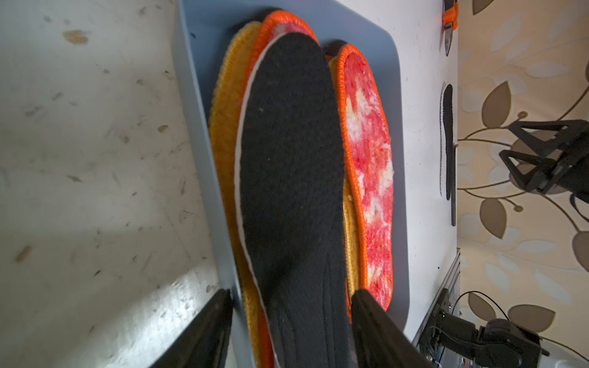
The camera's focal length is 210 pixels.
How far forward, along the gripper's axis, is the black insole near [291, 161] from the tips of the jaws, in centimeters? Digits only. 2.8
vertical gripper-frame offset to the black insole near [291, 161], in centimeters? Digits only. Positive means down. -5.3
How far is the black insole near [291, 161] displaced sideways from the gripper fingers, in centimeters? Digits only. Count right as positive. -0.1
